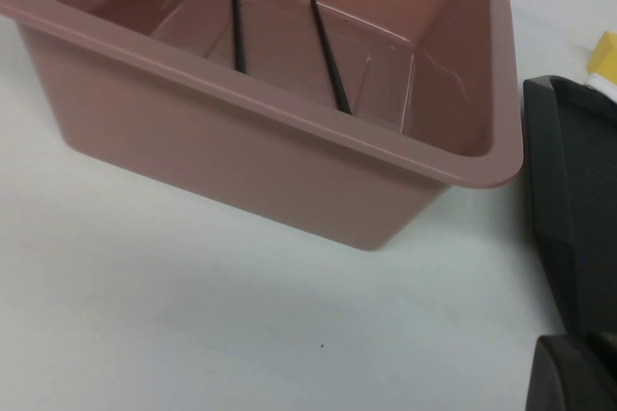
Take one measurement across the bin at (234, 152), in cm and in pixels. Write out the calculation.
True span ≈ 19.8 cm
Edge pixels: (57, 125), (519, 125)
Apparent span = 519 - 57 = 462 px
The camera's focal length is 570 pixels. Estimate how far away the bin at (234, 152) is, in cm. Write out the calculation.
Depth = focal length · true span / apparent span = 570 · 19.8 / 462 = 24.4 cm
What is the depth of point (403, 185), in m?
0.229
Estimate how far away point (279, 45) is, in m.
0.394
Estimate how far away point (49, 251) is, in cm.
23.4
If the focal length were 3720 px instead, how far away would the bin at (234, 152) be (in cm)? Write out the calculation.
Depth = focal length · true span / apparent span = 3720 · 19.8 / 462 = 159.4 cm
